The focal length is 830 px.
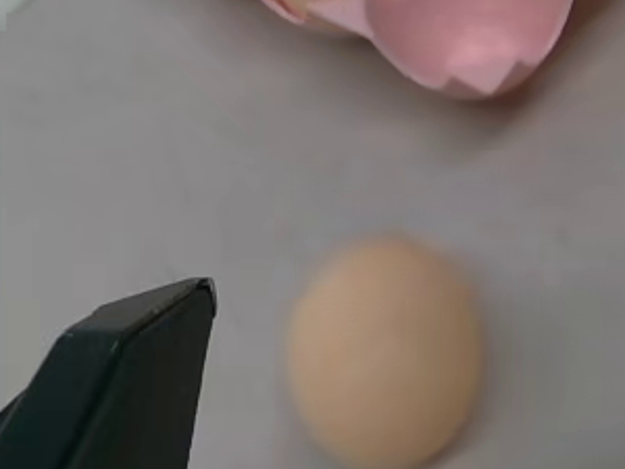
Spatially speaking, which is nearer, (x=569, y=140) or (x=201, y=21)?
(x=569, y=140)

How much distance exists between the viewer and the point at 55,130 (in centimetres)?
25.7

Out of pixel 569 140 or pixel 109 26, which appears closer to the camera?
pixel 569 140

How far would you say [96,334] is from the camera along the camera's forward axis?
0.078m

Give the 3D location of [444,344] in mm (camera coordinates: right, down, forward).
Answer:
(26, 22, 160)

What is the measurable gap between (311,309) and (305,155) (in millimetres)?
63

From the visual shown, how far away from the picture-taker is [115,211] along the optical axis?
232 millimetres

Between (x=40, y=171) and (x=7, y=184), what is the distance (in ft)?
0.035

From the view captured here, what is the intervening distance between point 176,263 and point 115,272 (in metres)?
0.017

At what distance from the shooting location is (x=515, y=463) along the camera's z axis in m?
0.160

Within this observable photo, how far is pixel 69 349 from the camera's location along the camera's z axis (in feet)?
0.252

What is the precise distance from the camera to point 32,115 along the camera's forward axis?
10.37 inches

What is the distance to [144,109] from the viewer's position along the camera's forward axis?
0.251m

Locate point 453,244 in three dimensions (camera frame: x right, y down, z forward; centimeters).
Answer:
(3.4, 0.3, 19.4)

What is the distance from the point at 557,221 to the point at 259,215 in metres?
0.076

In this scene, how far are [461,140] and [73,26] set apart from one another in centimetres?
14.3

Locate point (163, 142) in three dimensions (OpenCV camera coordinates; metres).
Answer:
(-0.042, -0.026, 0.241)

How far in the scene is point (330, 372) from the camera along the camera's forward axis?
0.530ft

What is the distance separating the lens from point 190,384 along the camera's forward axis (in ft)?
0.306

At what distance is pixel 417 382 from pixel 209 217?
3.36 inches
